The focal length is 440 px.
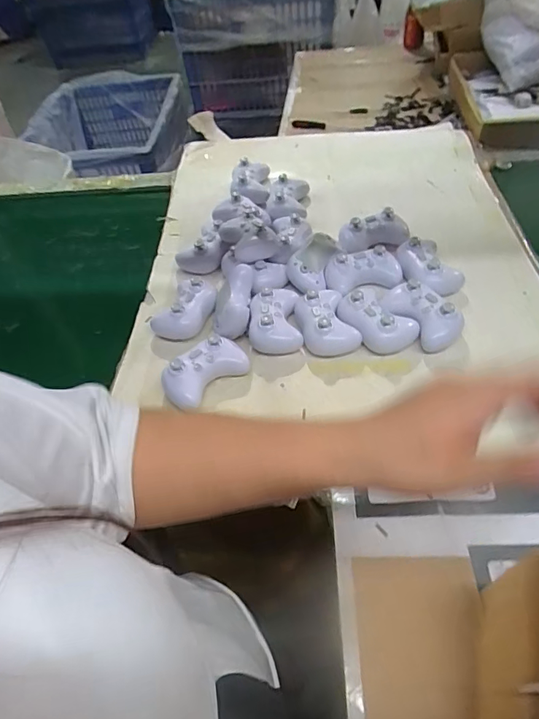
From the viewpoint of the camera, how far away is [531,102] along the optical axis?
3.378 ft

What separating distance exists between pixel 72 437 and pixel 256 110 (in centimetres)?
221.2

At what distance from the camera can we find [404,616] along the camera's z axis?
418 millimetres

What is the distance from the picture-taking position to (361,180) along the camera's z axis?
900 millimetres

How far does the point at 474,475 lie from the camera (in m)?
0.218

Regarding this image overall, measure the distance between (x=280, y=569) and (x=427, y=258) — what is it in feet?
2.332

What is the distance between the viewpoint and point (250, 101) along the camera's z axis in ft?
6.587

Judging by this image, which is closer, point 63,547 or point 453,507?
point 63,547

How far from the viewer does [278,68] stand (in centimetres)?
190.9

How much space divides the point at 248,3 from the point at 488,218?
159.6 cm

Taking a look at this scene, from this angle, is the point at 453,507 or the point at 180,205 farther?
the point at 180,205

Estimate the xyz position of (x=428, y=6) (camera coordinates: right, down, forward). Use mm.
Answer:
(462, -1027, 1289)

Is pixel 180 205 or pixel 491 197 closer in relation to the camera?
pixel 491 197

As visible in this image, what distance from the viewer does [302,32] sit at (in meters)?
1.868

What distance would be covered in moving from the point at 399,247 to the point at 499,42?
2.623 ft

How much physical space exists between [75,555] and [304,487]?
0.129 metres

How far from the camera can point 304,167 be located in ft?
3.134

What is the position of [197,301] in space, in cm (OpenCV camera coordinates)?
(-10.6, -8.5, 64.9)

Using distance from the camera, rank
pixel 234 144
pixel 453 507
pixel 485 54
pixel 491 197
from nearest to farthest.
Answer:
pixel 453 507 < pixel 491 197 < pixel 234 144 < pixel 485 54

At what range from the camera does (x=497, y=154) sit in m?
0.908

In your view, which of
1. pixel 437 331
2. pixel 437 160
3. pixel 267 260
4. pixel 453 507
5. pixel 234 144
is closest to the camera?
pixel 453 507

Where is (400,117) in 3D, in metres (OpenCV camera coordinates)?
(0.350, -0.645, 1.181)

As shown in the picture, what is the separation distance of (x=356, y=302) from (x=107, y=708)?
0.531m
